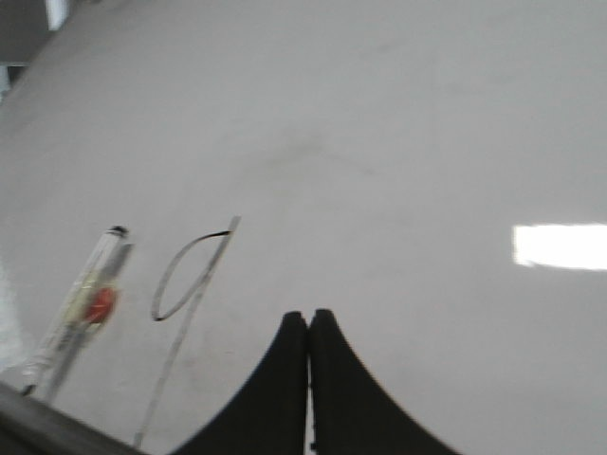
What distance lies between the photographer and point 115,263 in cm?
40.9

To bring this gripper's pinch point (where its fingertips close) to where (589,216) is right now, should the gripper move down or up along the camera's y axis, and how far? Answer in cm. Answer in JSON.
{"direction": "up", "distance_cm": 3.2}

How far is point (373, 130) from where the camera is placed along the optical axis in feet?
1.144

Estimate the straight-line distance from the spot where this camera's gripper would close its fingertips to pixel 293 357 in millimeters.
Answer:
30

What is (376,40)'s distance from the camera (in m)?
0.401

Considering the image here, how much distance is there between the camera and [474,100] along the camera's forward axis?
314mm

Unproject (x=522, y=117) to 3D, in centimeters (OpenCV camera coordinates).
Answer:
(13.2, -6.2, 28.8)

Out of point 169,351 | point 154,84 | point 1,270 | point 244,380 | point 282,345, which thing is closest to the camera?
point 282,345

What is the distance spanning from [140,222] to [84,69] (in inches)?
17.84

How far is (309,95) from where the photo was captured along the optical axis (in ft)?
1.345

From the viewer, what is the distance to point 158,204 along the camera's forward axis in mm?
435

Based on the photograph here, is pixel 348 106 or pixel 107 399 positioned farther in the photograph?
pixel 348 106

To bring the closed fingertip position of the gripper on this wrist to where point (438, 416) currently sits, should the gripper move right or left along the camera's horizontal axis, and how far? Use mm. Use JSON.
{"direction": "right", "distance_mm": 63}

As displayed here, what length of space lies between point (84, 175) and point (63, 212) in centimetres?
5.1

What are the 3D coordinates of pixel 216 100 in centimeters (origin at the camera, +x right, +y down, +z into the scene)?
(-9.5, -12.3, 48.8)

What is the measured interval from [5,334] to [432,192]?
42.1 centimetres

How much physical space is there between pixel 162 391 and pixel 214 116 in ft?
0.890

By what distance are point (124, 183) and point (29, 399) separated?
216 mm

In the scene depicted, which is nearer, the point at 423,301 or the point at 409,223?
the point at 423,301

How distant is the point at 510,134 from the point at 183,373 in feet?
0.852

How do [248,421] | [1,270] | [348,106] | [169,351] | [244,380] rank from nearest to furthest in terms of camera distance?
[248,421]
[244,380]
[169,351]
[348,106]
[1,270]

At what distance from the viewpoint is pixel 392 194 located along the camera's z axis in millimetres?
309

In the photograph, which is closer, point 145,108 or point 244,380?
point 244,380

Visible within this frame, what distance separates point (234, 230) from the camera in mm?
365

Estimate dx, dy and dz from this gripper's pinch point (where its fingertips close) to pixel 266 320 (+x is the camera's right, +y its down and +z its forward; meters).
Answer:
(-0.027, 0.036, 0.186)

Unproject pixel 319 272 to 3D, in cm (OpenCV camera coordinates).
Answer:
(0.8, 3.6, 30.5)

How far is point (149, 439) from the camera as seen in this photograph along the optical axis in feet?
0.975
